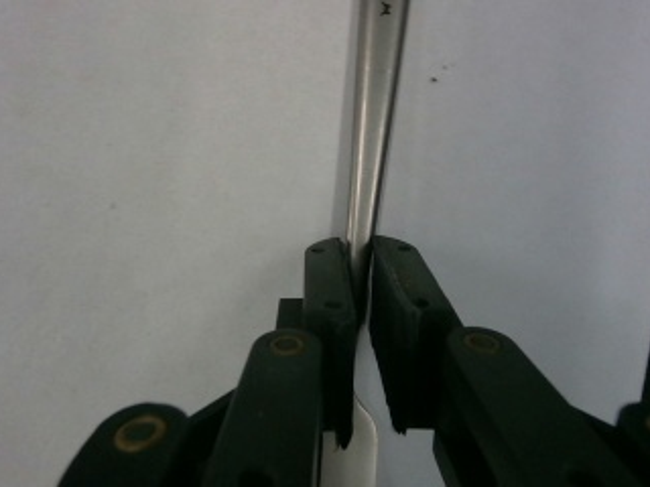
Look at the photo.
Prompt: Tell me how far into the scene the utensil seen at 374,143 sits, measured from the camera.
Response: Approximately 11.1 centimeters

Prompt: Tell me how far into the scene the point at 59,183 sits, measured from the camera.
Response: Approximately 10.7 centimeters

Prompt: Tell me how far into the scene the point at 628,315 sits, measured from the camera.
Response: Approximately 11.5 centimeters

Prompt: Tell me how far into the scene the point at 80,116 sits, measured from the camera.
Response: Approximately 10.7 centimeters

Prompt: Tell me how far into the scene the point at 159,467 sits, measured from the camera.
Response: Approximately 4.8 centimeters

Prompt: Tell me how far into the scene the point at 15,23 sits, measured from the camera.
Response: Approximately 10.6 centimeters

